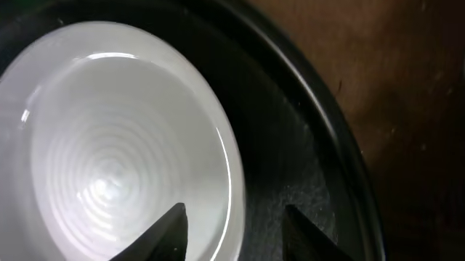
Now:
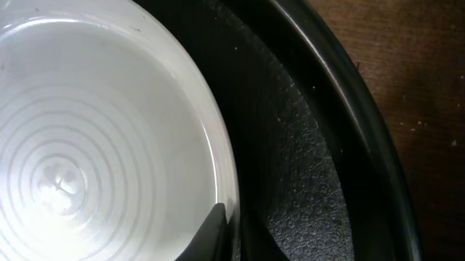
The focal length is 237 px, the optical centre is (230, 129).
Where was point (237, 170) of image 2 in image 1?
[243, 168]
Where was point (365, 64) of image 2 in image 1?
[345, 82]
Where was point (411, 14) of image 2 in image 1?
[384, 39]
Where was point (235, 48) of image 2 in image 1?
[240, 72]
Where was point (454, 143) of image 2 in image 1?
[423, 148]
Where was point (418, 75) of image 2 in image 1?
[391, 90]
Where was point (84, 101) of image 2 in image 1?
[128, 116]
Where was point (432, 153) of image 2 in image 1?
[404, 154]
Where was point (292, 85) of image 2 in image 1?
[285, 100]
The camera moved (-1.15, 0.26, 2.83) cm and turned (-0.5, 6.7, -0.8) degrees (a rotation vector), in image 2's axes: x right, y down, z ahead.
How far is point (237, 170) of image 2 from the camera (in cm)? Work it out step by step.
Same point in image 1: (243, 168)
Lens distortion: small
Without the rotation = (243, 168) rotated by (0.5, -6.7, 0.8) degrees = (215, 166)
Shift in x = 215 - 237 = -22 px
Pixels from centre = 215 - 230 = -15 px
Depth = (focal length · move right - pixels from centre · move ahead) / shift = (237 · (-1.15) - (-15) · 2.83) / (-22) = (-272.55 - (-42.45)) / (-22) = -230.1 / (-22) = 10.5 cm
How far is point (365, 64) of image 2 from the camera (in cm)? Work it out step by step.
Same point in image 1: (345, 82)
Lens distortion: small
Without the rotation = (345, 82) rotated by (0.5, -6.7, 0.8) degrees = (313, 83)
Shift in x = 313 - 365 = -52 px
Pixels from centre = 313 - 230 = 83 px
Depth = (focal length · move right - pixels from centre · move ahead) / shift = (237 · (-1.15) - 83 · 2.83) / (-52) = (-272.55 - 234.89) / (-52) = -507.44 / (-52) = 9.8 cm
